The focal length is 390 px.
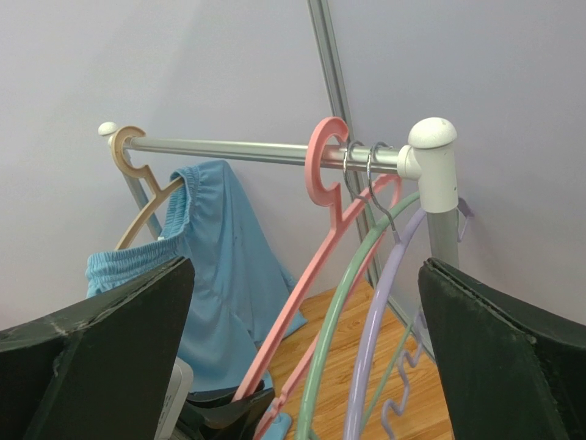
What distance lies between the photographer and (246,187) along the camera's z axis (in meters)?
0.87

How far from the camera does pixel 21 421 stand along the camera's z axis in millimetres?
66

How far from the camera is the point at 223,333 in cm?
74.9

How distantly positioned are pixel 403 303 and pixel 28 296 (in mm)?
826

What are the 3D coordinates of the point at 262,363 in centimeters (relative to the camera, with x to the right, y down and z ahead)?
(-2.5, 11.9, 32.8)

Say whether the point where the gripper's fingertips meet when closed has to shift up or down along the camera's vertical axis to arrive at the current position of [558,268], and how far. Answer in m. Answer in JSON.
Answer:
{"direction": "down", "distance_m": 0.036}

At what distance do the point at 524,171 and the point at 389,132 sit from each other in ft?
1.01

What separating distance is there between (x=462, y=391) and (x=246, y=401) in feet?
0.79

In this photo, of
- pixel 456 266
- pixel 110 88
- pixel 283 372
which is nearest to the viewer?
pixel 456 266

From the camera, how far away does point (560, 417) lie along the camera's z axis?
0.07 meters

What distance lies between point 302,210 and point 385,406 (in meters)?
0.45

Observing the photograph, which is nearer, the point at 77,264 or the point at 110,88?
the point at 110,88

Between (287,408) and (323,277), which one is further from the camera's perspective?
(323,277)

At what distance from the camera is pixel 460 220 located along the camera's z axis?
1.851ft

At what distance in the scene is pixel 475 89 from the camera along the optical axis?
44.7cm

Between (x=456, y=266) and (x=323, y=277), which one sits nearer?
(x=456, y=266)

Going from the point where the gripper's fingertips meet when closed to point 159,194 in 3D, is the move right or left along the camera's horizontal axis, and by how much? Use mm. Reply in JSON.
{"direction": "left", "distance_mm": 219}

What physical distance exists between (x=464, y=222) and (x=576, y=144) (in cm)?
22.5

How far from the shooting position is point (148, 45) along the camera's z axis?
0.74m

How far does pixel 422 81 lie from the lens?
547 mm

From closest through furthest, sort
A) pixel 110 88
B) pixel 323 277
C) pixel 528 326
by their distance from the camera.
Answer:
pixel 528 326, pixel 110 88, pixel 323 277

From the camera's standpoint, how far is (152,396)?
11.7 cm

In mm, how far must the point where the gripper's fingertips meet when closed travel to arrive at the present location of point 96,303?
74

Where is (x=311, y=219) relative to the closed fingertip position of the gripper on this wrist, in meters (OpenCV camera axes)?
(0.042, -0.017, 0.800)

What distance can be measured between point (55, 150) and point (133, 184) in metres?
0.23

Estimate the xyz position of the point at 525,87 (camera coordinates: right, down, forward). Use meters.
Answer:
(0.229, -0.131, 0.377)

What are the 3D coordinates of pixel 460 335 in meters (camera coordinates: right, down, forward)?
(0.046, 0.031, 0.105)
